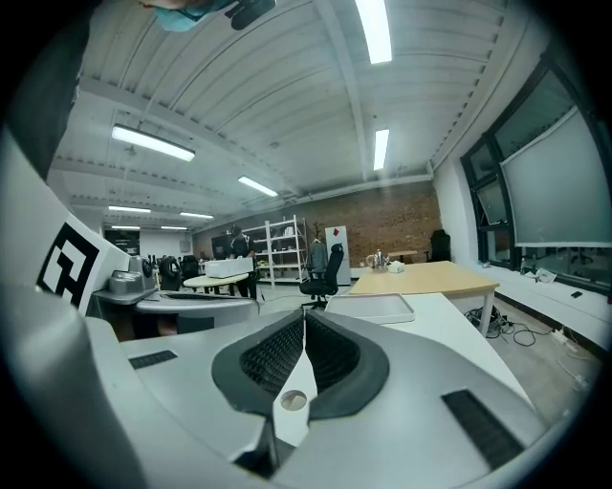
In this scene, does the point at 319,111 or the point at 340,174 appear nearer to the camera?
the point at 319,111

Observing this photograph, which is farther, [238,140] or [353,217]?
[353,217]

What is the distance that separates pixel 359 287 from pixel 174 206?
5928mm

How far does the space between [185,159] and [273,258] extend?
151.05 inches

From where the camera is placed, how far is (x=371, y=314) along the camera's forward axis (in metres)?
0.563

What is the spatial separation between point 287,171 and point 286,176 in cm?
23.5

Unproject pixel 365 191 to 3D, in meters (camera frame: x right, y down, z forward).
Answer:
(1.702, -1.393, 3.826)

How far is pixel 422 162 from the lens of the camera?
112.05 inches

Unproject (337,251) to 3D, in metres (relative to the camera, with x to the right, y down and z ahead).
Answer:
(0.521, 0.190, 2.378)

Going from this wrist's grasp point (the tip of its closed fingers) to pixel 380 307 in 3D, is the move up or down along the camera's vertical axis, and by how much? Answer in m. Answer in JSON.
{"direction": "down", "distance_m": 0.266}

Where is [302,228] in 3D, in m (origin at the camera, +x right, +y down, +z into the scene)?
(-0.103, -0.365, 4.502)

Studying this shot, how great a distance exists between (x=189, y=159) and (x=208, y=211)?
4.084m

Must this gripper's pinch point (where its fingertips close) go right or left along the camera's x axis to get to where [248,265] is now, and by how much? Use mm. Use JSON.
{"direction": "left", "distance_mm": 973}

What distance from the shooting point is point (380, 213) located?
3680mm

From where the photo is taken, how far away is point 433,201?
3075 mm

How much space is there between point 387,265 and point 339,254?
0.879 meters

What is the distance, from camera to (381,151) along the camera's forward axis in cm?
200.9

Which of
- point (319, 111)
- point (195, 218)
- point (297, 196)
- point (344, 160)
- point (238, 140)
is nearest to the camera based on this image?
point (319, 111)

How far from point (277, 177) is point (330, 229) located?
5.913 feet

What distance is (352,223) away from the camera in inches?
157.31

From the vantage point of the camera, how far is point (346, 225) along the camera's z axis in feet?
13.325

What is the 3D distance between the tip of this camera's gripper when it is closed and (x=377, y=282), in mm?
1157

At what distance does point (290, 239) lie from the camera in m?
4.516

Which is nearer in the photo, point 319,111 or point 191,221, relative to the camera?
point 319,111

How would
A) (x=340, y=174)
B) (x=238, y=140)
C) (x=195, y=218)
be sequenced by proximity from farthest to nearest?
(x=195, y=218) > (x=340, y=174) > (x=238, y=140)

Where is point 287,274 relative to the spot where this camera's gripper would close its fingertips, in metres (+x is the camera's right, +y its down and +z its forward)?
(-0.615, 1.096, 4.626)

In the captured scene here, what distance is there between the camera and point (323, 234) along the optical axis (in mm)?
4317
